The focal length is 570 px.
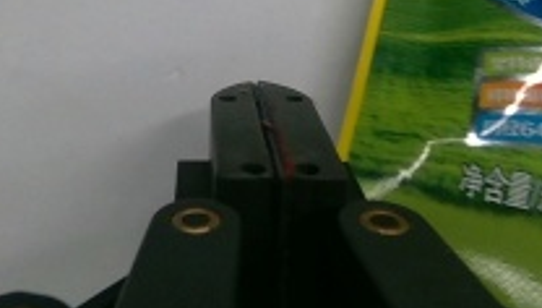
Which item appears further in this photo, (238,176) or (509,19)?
(509,19)

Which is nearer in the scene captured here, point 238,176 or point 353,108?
point 238,176

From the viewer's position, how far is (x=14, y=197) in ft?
0.349

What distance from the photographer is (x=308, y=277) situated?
7.7 centimetres

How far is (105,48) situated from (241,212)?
66 millimetres

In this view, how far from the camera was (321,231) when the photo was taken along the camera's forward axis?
3.01 inches

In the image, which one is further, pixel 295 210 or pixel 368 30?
pixel 368 30

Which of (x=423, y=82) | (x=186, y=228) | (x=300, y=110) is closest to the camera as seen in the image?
(x=186, y=228)

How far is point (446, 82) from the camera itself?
0.372ft

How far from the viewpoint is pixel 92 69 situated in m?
0.120

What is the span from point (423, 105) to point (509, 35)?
2.2 centimetres

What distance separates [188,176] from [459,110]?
0.055m

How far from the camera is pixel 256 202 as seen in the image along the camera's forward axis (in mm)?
75

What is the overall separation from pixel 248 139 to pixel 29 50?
0.215ft

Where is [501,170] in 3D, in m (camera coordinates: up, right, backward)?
(-0.003, 0.040, -0.106)

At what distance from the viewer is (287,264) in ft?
0.252

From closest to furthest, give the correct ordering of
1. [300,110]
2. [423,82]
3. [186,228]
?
[186,228] → [300,110] → [423,82]

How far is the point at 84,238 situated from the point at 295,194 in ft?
0.164

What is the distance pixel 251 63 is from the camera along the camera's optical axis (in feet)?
0.415

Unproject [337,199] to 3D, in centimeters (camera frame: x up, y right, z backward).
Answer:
(-0.6, 0.8, -7.6)

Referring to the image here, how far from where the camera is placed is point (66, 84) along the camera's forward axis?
0.118m

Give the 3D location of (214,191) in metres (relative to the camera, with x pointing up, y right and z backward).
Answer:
(-0.005, -0.008, -0.076)
